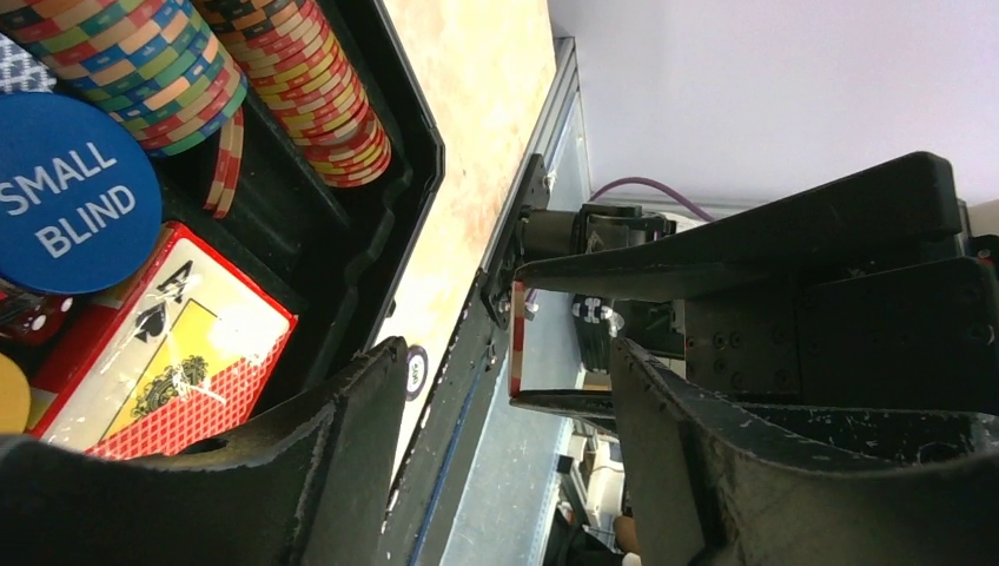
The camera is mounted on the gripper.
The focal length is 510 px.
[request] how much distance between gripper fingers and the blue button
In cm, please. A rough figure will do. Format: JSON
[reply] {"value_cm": 12}
